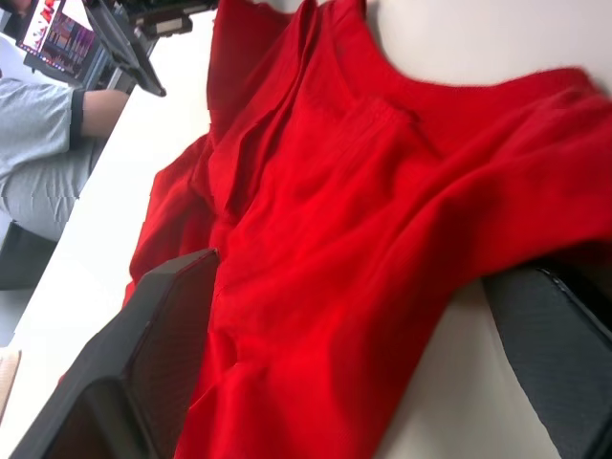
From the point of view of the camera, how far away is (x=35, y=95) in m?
0.904

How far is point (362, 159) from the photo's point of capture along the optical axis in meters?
0.122

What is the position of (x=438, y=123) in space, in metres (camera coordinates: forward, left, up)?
(0.110, -0.040, 0.031)

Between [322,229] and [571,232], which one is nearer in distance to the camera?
[571,232]

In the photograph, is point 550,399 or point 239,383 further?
point 239,383

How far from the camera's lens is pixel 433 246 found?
0.259 feet

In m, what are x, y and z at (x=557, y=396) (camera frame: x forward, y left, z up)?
(0.067, -0.047, -0.031)

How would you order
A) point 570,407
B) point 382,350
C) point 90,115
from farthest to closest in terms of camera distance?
point 90,115, point 382,350, point 570,407

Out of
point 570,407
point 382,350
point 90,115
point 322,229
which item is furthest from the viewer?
point 90,115

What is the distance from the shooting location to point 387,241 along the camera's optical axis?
97mm

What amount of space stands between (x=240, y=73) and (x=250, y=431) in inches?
7.74

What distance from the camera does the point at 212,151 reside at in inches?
9.14

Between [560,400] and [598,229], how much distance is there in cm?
3.2

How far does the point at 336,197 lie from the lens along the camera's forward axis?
126 mm

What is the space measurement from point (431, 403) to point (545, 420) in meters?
0.030

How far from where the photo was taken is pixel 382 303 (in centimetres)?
8.5

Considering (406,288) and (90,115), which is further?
(90,115)

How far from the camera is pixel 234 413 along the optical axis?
0.413 feet

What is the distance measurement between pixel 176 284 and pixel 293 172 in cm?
9.7

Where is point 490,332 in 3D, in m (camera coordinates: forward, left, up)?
(0.092, -0.046, -0.026)

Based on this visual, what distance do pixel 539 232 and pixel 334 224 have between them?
0.062 meters

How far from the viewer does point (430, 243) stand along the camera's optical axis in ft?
0.259

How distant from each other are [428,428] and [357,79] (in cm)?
12.6
